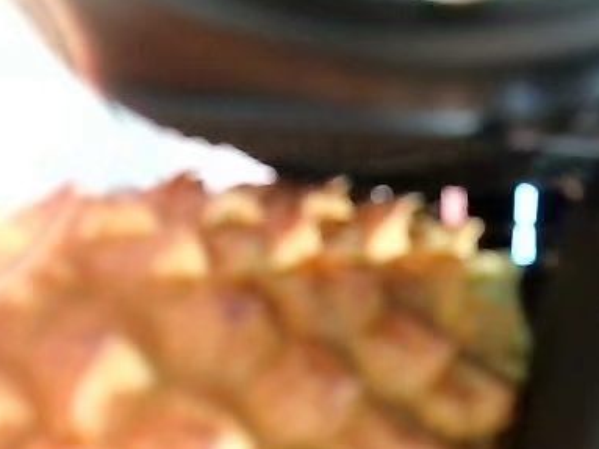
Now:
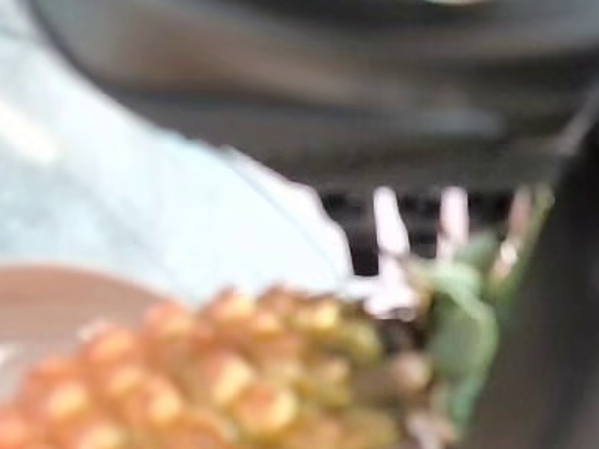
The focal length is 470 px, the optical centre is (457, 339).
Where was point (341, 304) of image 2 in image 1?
moved
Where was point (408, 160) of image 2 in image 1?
on the gripper
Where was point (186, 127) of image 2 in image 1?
on the gripper
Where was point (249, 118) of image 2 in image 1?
on the gripper
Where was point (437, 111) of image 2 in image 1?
on the gripper
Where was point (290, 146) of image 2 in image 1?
on the gripper
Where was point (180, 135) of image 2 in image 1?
on the gripper
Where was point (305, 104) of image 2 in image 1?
on the gripper
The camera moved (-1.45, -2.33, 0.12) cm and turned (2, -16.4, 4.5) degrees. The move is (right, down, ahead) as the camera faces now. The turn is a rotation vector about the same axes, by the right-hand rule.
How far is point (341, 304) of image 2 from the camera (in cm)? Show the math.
Same point in image 1: it moved, so can't triangulate
Depth by eye ~ 10.0 cm
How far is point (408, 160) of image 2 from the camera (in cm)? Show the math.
Same point in image 1: it moves with the camera, so can't triangulate
Depth by eye ~ 6.2 cm
